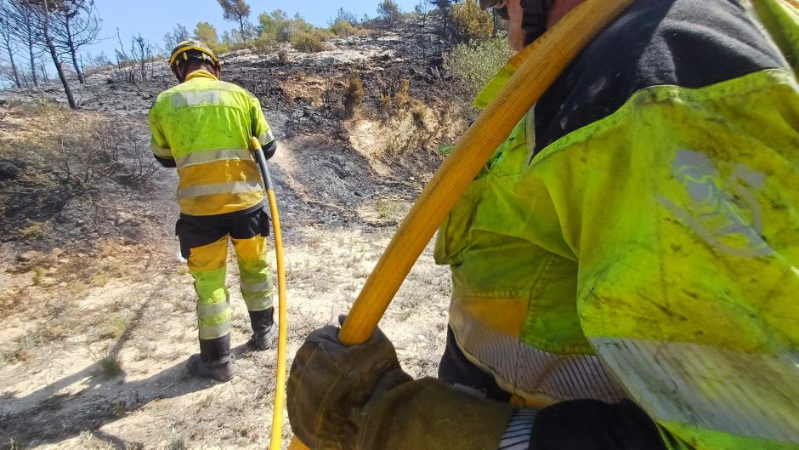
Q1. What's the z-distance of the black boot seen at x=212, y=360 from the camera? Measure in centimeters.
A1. approx. 282.9 centimeters

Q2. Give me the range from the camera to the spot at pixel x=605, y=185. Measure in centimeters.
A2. approx. 90.6 centimeters

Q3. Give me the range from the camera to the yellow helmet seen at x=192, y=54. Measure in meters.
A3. approx. 3.036 meters

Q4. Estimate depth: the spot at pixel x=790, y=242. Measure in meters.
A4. approx. 0.841 meters

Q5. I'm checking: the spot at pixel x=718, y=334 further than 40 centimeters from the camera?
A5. yes

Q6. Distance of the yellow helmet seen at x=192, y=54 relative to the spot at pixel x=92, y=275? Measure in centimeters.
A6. approx. 184.5 centimeters

